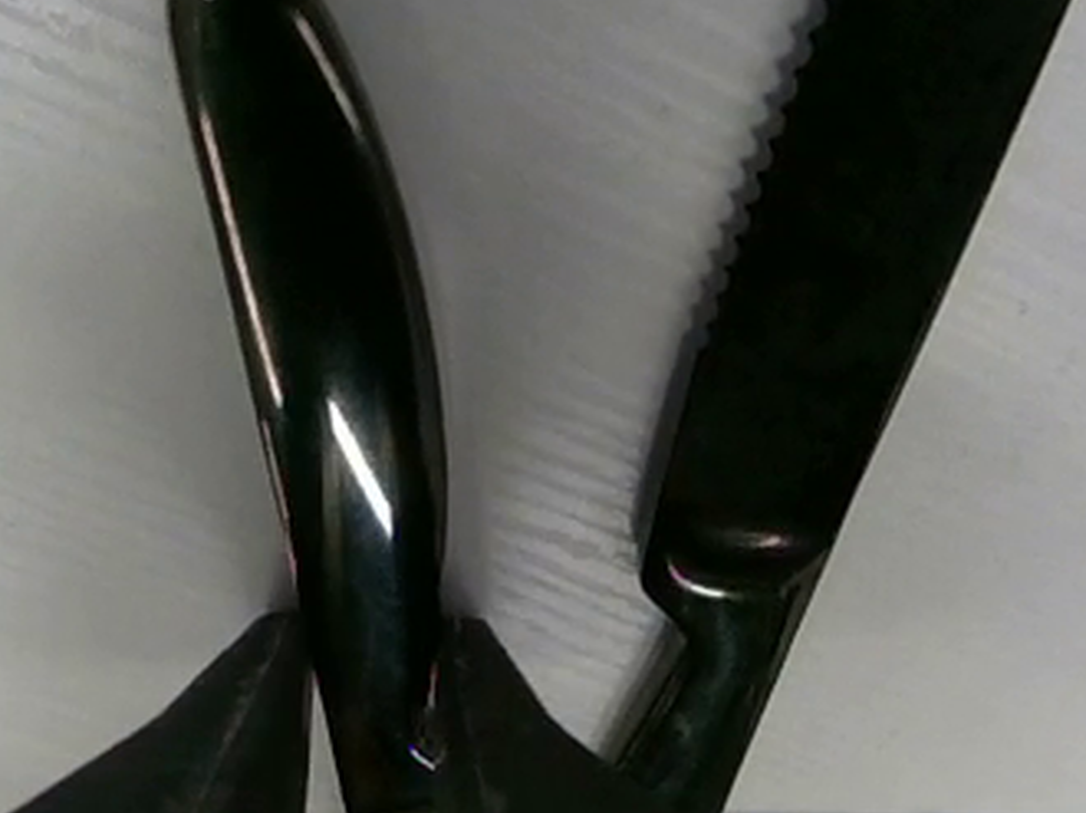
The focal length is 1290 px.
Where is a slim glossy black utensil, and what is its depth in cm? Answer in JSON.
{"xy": [314, 241], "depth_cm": 10.7}
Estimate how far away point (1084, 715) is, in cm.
16.0
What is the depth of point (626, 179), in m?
0.109
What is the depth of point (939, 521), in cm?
13.7
